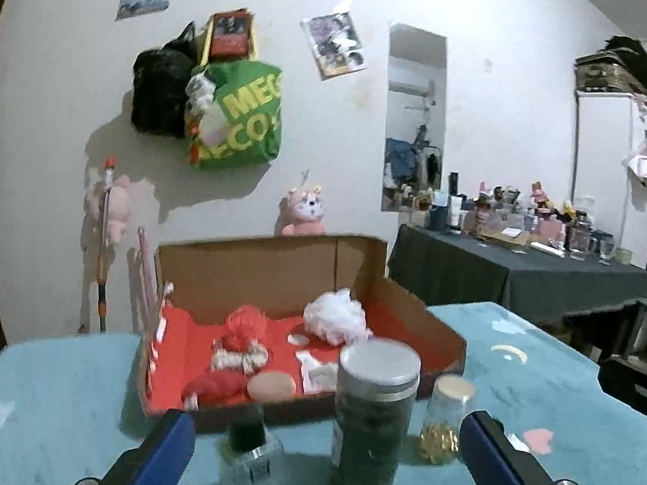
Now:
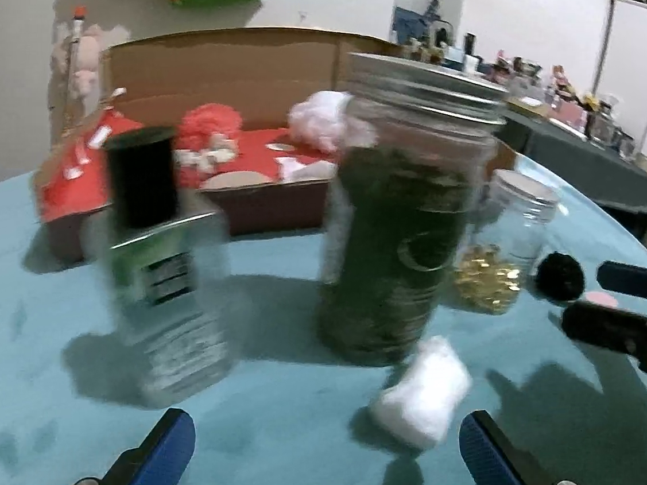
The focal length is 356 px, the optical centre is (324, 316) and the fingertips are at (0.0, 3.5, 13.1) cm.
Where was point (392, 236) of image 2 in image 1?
[365, 446]
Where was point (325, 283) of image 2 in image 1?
[333, 463]
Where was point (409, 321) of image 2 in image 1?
[381, 481]
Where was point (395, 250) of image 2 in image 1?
[367, 451]
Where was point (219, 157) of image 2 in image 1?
[257, 361]
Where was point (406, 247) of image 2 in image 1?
[372, 451]
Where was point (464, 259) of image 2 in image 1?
[422, 433]
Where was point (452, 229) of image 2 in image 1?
[396, 439]
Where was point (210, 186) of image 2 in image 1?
[257, 392]
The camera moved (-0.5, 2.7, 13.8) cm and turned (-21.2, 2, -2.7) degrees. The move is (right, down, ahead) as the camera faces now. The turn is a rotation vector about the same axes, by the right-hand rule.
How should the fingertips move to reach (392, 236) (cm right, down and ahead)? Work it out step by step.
Same point in image 1: (365, 446)
Lens distortion: too large to triangulate
Depth by eye ≈ 11.7 cm
Right of the camera = (x - centre x) · depth / focal length = (392 - 324) · 11.7 / 356 = 2.2 cm
Down from the camera = (y - centre y) · depth / focal length = (236 - 316) · 11.7 / 356 = -2.6 cm
Offset = (right, down, depth) - fingertips = (2.2, -2.6, 11.7) - (0.0, 3.5, 13.1) = (2.2, -6.1, -1.4) cm
Between the fingers? no
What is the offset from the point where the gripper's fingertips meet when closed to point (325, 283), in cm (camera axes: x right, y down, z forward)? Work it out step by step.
Same point in image 1: (333, 463)
Lens distortion: too large to triangulate
Depth by eye ≈ 15.1 cm
Right of the camera = (x - centre x) · depth / focal length = (325 - 324) · 15.1 / 356 = 0.0 cm
Down from the camera = (y - centre y) · depth / focal length = (283 - 316) · 15.1 / 356 = -1.4 cm
Offset = (right, down, depth) - fingertips = (0.0, -1.4, 15.1) - (0.0, 3.5, 13.1) = (0.0, -4.9, 2.0) cm
Between the fingers? no
